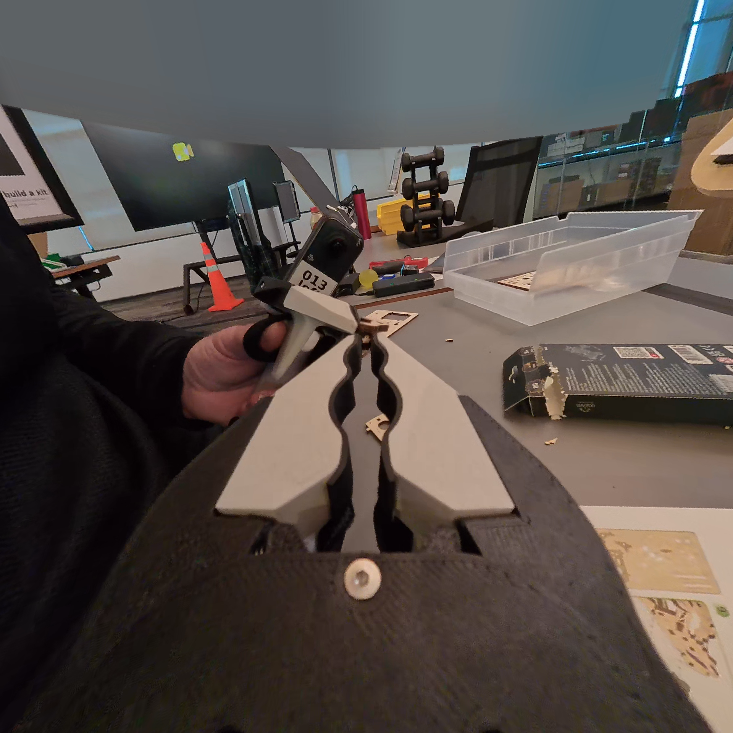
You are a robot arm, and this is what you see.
Query: How far back from the lens is pixel (76, 602)?
Result: 6.0 in.
Query: How far back from the lens is the torn black box near (619, 380)?
Result: 10.1 in.
Query: How far back from the lens is pixel (490, 336)?
Result: 16.8 in.
Query: How far back from the lens is pixel (40, 248)?
Result: 80.5 in.
Query: How far back from the lens is pixel (401, 496)?
Result: 2.8 in.
Query: How far back from the lens is pixel (561, 424)?
Result: 10.4 in.
Query: Looking at this photo, what's the depth of pixel (236, 283)?
Result: 176.1 in.
Query: Has pixel (701, 588) got more than 2.5 in of space between it and the camera?
Result: Yes.
